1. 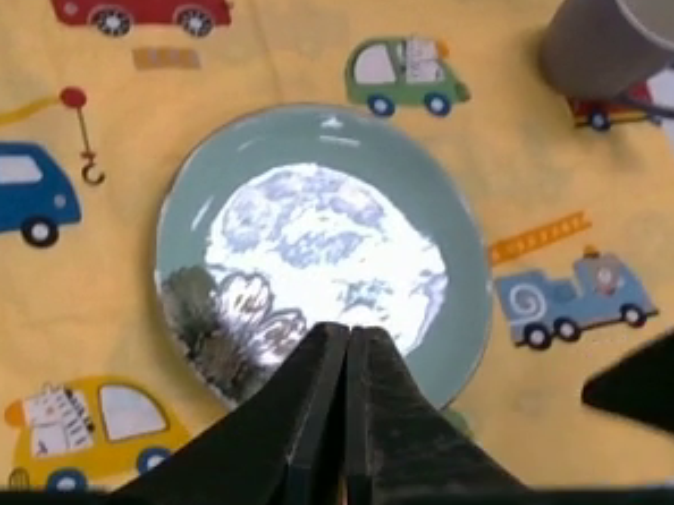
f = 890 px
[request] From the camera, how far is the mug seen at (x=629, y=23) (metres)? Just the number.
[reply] 0.524
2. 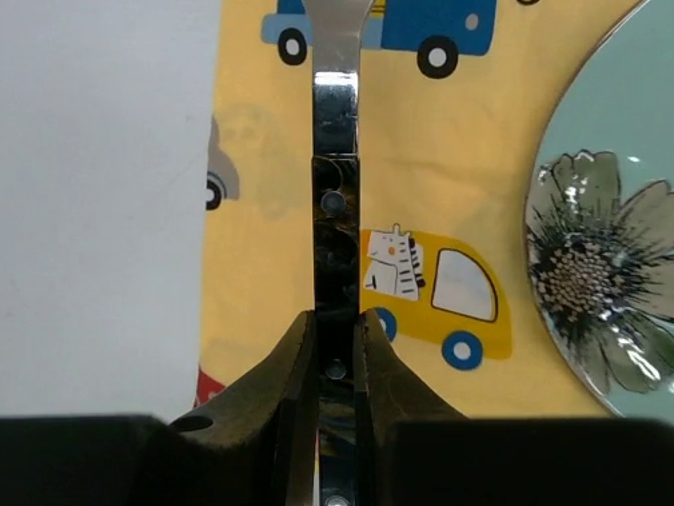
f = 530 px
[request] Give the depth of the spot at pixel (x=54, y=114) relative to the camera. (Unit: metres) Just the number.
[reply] 0.345
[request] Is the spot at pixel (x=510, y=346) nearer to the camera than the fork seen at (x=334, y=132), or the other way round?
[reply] fork seen at (x=334, y=132)
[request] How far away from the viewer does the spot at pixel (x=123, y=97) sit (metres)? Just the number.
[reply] 0.317
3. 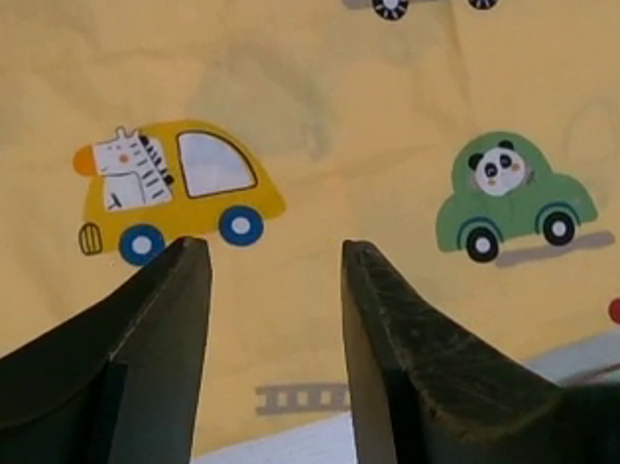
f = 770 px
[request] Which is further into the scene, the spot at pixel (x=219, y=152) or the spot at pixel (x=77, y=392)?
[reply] spot at pixel (x=219, y=152)
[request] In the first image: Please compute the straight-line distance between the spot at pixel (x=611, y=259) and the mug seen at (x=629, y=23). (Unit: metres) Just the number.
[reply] 0.156
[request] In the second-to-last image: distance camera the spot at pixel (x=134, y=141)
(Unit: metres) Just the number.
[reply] 0.318
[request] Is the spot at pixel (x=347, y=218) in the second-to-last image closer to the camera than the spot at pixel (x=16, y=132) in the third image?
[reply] yes
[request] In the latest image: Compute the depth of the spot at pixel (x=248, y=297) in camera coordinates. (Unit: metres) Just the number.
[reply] 0.342
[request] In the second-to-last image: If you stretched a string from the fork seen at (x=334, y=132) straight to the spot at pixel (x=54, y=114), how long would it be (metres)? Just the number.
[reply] 0.284
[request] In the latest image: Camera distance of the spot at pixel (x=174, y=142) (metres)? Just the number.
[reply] 0.330
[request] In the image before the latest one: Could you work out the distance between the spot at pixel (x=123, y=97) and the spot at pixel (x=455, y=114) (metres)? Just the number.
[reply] 0.201
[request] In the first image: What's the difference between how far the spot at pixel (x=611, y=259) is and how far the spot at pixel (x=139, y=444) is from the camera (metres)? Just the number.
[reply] 0.140
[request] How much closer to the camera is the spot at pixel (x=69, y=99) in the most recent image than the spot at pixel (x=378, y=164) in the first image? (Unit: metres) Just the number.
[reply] 0.218
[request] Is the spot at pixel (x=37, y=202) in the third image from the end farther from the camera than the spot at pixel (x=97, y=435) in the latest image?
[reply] yes
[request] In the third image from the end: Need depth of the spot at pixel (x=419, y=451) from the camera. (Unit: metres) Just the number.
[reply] 0.089
